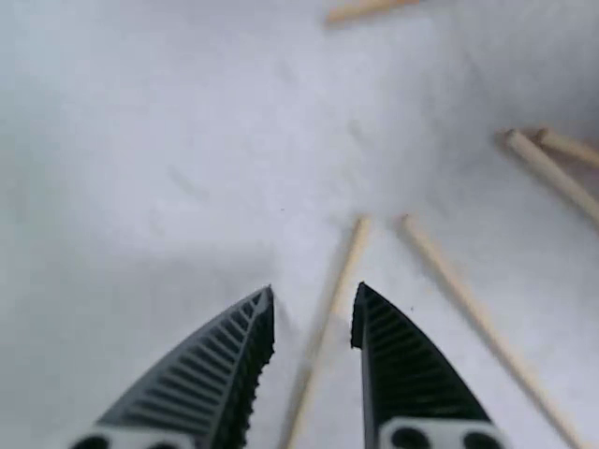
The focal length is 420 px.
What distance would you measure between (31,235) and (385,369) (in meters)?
0.160

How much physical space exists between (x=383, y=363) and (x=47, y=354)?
0.174m

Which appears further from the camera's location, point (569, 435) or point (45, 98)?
point (569, 435)

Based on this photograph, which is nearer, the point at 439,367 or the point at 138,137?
the point at 439,367

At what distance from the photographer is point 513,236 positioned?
0.161 metres

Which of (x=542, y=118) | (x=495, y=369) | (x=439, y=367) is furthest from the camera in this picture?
(x=495, y=369)

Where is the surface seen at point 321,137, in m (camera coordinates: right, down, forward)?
(0.008, -0.032, 0.154)

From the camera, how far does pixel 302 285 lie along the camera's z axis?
0.175 m

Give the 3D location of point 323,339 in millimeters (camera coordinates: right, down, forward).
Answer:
(10, 50, 183)

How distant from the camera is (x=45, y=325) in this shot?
193 millimetres

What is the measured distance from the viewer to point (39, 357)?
20.0 cm

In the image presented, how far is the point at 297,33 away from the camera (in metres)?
0.144

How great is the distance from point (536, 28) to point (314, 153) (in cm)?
8.3

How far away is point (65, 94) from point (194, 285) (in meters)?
0.088

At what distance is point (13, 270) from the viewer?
0.185 metres

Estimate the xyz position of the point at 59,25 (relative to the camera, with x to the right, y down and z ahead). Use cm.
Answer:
(-8.5, -7.1, 15.0)

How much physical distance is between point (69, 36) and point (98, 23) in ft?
0.040

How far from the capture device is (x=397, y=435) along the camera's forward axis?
7.6cm

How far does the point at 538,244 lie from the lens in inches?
6.35

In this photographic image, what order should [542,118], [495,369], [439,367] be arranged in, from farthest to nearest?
[495,369] → [542,118] → [439,367]

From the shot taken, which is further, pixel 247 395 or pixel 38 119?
pixel 38 119

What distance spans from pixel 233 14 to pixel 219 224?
7.6cm

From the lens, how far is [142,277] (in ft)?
0.592
